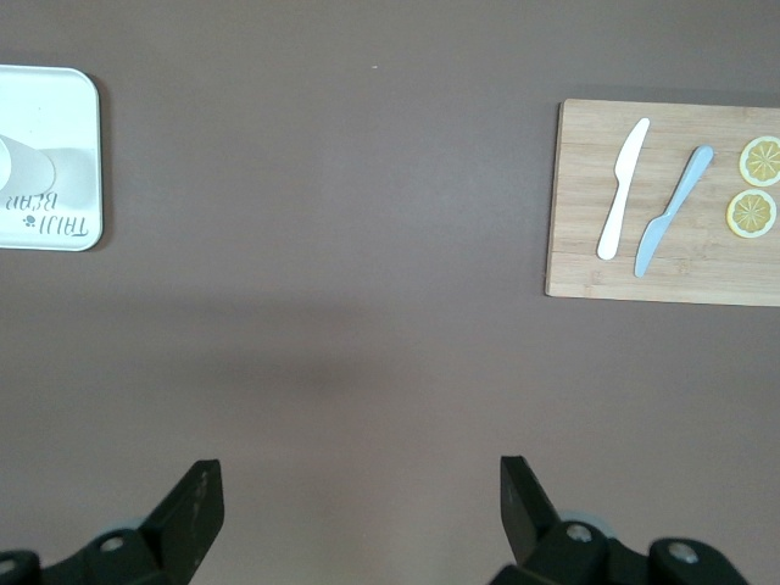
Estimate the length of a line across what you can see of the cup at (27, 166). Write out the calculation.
Actual size ≈ 6.1 cm
Opposite edges: (27, 145), (27, 195)
Apparent size = 195 − 145 = 50 px
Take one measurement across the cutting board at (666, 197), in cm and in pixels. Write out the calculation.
Actual size ≈ 23.7 cm
Opposite edges: (662, 300), (671, 104)
Apparent size = √((671 − 662)² + (300 − 104)²) = 196 px
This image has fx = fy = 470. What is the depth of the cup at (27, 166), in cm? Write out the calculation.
Depth = focal length × actual size / apparent size = 470 × 6.1 / 50 = 57.3 cm
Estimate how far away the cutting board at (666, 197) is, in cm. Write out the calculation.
Depth = focal length × actual size / apparent size = 470 × 23.7 / 196 = 56.8 cm
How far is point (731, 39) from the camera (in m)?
0.562
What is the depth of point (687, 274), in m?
0.583
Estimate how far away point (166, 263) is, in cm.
60.1
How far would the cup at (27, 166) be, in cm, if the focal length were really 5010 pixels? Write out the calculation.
Depth = focal length × actual size / apparent size = 5010 × 6.1 / 50 = 611.2 cm
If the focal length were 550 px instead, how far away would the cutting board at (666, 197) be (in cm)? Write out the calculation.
Depth = focal length × actual size / apparent size = 550 × 23.7 / 196 = 66.5 cm
